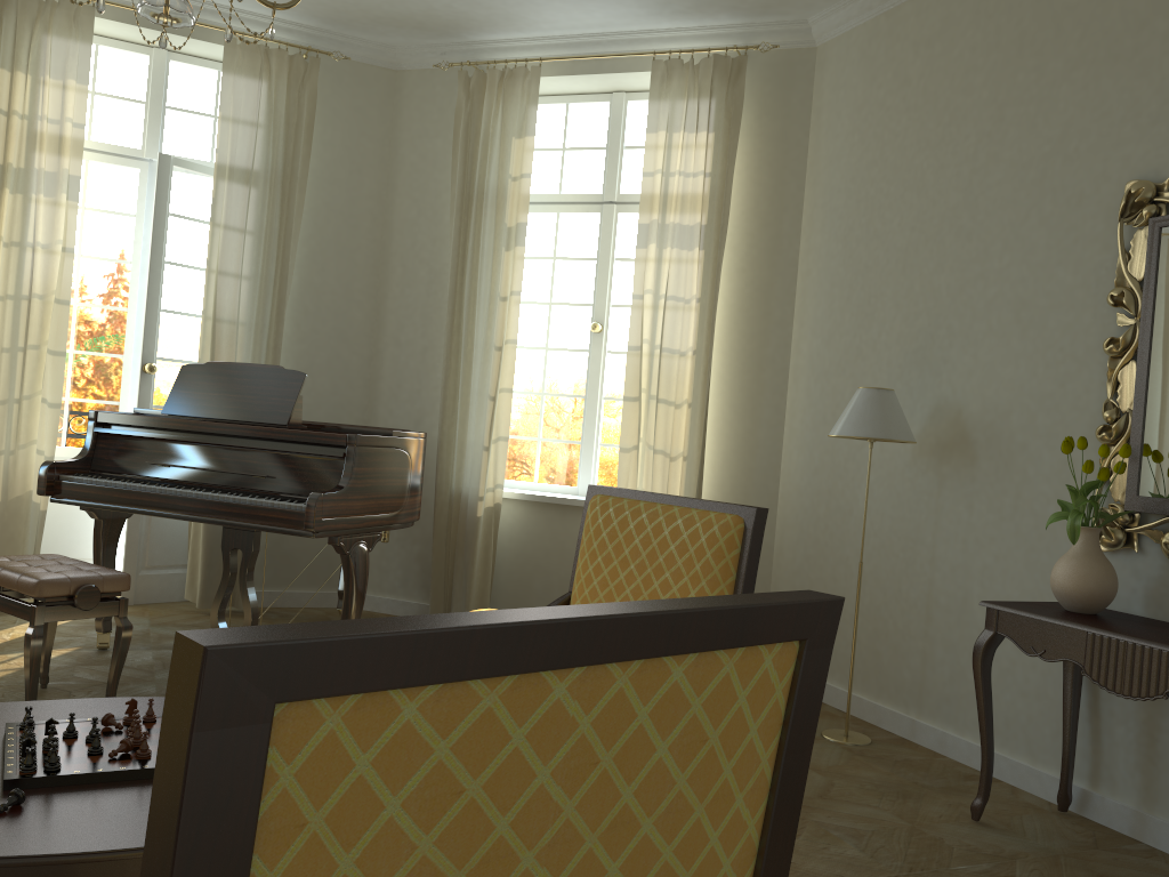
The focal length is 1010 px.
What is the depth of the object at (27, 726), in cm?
203.9
